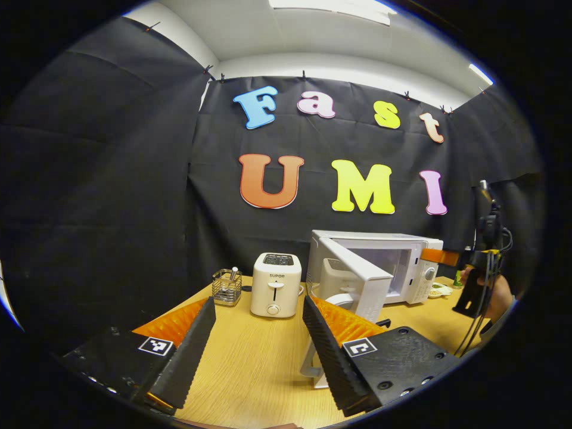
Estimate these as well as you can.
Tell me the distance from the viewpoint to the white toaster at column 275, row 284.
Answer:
Roughly 0.411m.
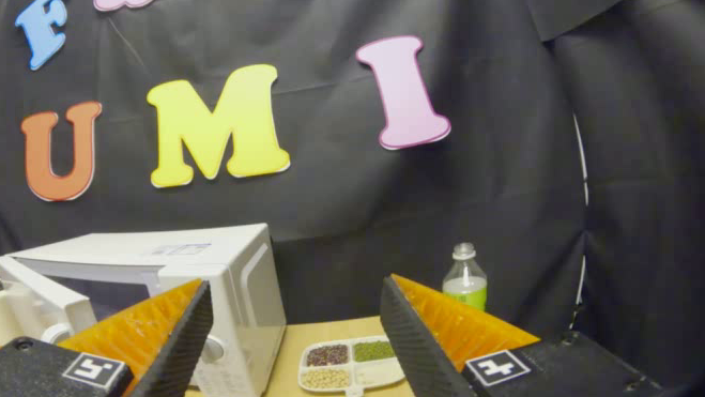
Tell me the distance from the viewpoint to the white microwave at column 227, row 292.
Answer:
Roughly 0.368m.
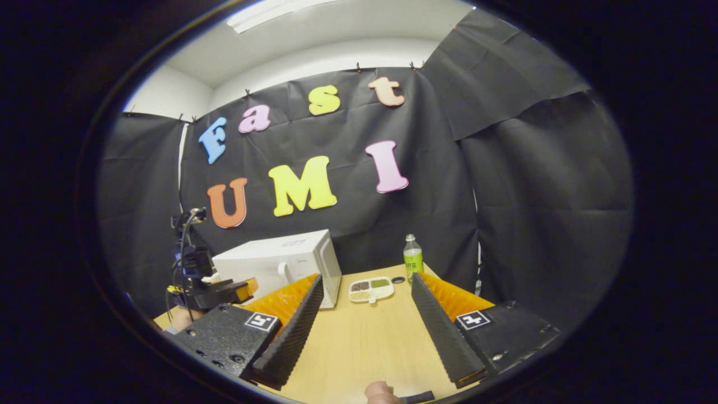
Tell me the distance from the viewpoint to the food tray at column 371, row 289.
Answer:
Roughly 0.607m.
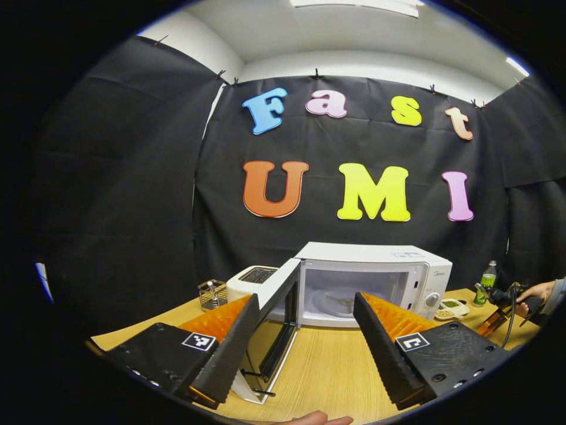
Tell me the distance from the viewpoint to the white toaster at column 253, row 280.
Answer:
Roughly 0.459m.
